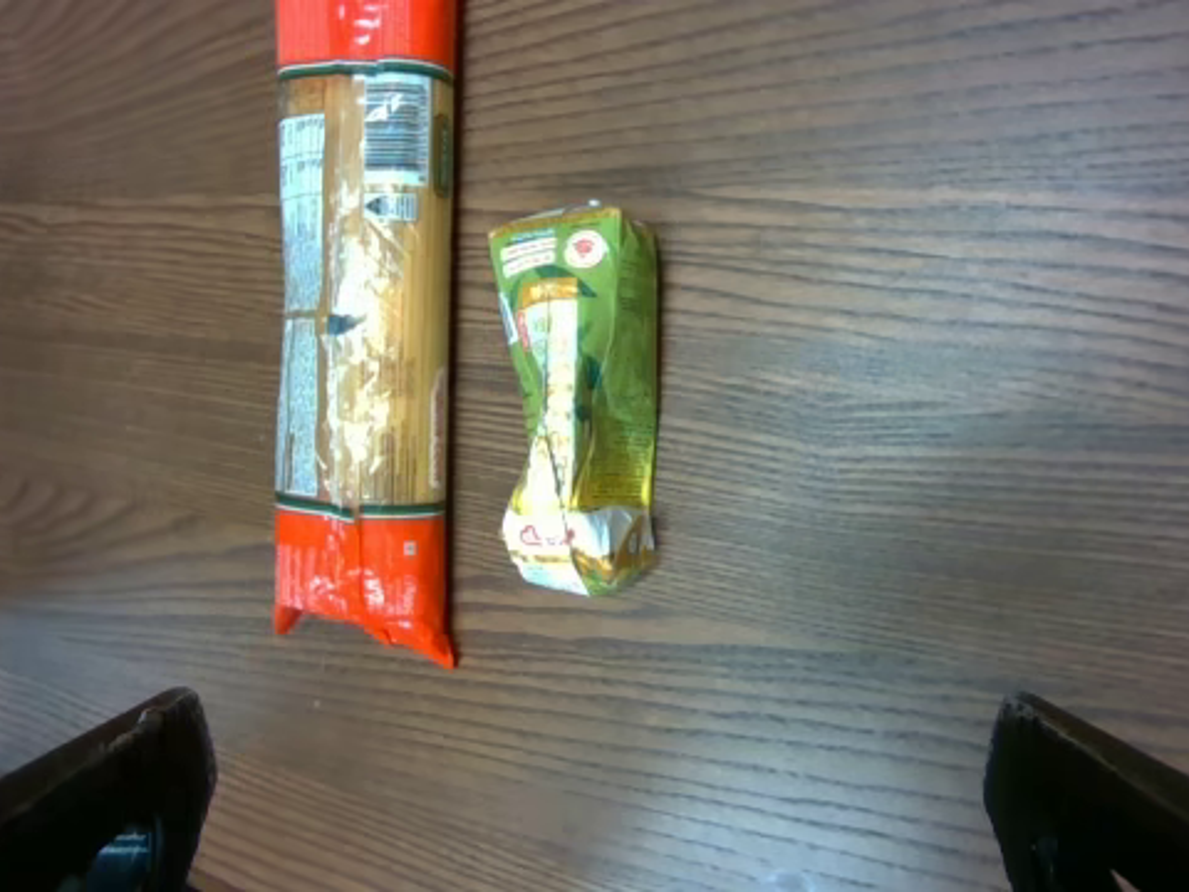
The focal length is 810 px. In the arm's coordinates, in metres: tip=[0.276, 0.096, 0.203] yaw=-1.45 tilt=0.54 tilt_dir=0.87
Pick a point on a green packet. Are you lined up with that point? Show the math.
Green packet: pixel (578, 251)
Where the gripper would land: (819, 514)
Offset right in the image ≈ -0.077 m
Offset up in the image ≈ 0.093 m
Image right, in the arm's axes = (cos(yaw), sin(yaw)) = (cos(-1.45), sin(-1.45)) = (0.121, -0.993)
Image up, in the arm's axes = (-sin(yaw), cos(yaw)) = (0.993, 0.121)
Move = offset right × image right + offset up × image up = -0.077 × (0.121, -0.993) + 0.093 × (0.993, 0.121) = (0.083, 0.088) m
Goal = tip + move = (0.276, 0.096) + (0.083, 0.088) = (0.359, 0.184) m
Distance to move = √(0.083² + 0.088²) = 0.121 m
Lined up (within 0.02 m)? 0.121 ≥ 0.02, so no
